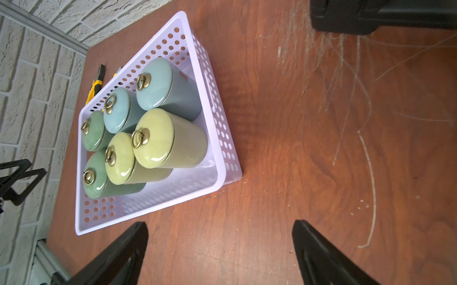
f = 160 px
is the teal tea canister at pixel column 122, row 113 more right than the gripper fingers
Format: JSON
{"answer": false}
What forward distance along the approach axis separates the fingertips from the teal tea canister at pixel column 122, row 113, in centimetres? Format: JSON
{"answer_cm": 19.1}
